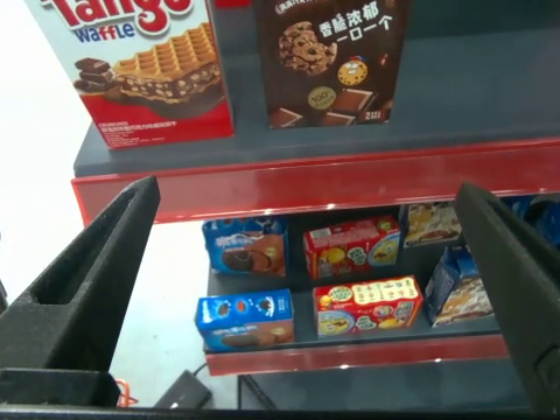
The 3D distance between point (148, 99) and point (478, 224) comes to 21.9 cm.
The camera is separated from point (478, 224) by 11.0 cm.
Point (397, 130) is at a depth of 28.3 cm.
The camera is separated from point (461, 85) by 31.2 cm.
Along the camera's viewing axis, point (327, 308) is 54.7 cm out.
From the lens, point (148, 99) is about 25.4 cm away.
